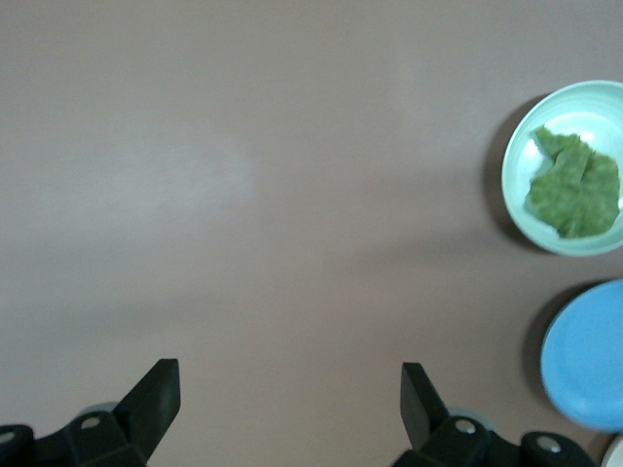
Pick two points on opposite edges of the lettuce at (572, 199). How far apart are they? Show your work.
True size ≈ 11.6 cm
Endpoints: (567, 239), (581, 139)
Size in pixels = √((581 - 567)² + (239 - 139)²) = 101 px
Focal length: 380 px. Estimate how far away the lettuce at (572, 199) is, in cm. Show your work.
Depth = focal length · true size / size in pixels = 380 · 11.6 / 101 = 43.6 cm
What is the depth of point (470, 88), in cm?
44.1
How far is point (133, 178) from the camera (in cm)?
46.0
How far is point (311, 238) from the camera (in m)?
0.47
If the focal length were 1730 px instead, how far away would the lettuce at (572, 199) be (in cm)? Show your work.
Depth = focal length · true size / size in pixels = 1730 · 11.6 / 101 = 198.7 cm
